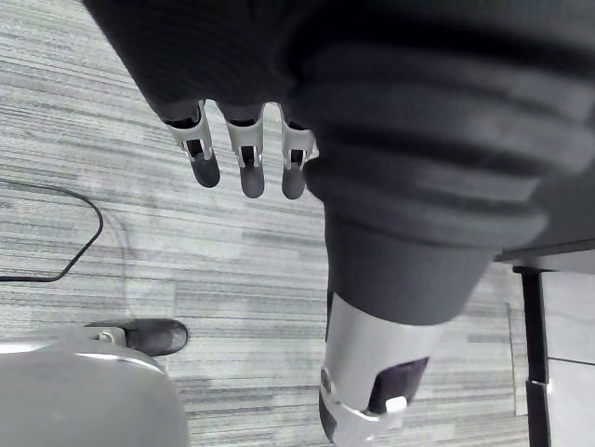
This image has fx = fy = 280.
- Depth to point (255, 329), please.
- 24.1 in
- From the camera's point of view, is point (282, 333) more than 10 in away? Reply YES or NO.
- YES
- i need the depth for point (476, 310)
- 32.2 in
- Is point (321, 76) at less than 1.5 in from the camera? Reply YES or NO.
- NO
